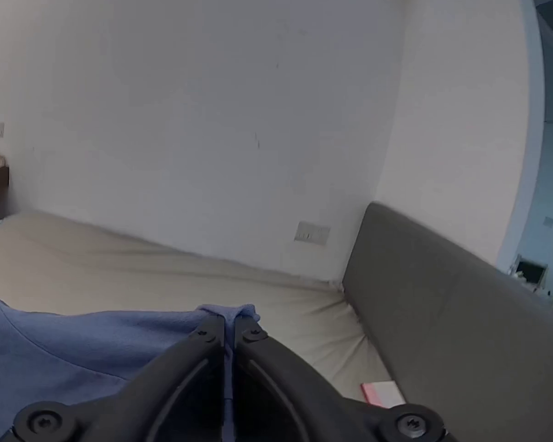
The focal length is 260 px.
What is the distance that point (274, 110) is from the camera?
46.76 inches

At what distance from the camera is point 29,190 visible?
112.3 cm

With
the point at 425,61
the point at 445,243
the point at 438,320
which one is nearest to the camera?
the point at 438,320

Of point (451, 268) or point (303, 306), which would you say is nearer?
point (451, 268)

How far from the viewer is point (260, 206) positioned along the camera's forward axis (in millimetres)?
1313

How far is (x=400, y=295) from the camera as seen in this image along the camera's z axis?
0.897 meters

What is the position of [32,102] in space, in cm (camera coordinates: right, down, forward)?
(-144.7, -72.4, 97.4)

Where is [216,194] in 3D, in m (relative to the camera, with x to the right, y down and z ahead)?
(-0.301, -0.134, 1.271)

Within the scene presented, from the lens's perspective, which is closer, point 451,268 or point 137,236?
point 451,268

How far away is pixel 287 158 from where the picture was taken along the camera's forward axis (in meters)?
1.260

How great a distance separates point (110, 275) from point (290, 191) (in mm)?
932

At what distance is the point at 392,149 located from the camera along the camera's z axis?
1248 millimetres

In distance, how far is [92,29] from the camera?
36.22 inches

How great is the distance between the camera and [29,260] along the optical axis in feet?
2.452

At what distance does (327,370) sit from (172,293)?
0.654 m

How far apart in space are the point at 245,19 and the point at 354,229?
1.235m

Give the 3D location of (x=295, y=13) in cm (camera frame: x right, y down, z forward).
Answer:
(14.5, -104.9, 105.0)

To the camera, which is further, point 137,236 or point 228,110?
point 137,236

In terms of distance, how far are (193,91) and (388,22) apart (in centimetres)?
115.2

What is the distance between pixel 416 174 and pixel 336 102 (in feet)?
1.710

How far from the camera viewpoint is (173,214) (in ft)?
4.180

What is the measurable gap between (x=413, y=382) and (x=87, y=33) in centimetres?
216.7

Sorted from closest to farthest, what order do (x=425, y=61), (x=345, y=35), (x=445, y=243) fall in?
(x=445, y=243) → (x=425, y=61) → (x=345, y=35)
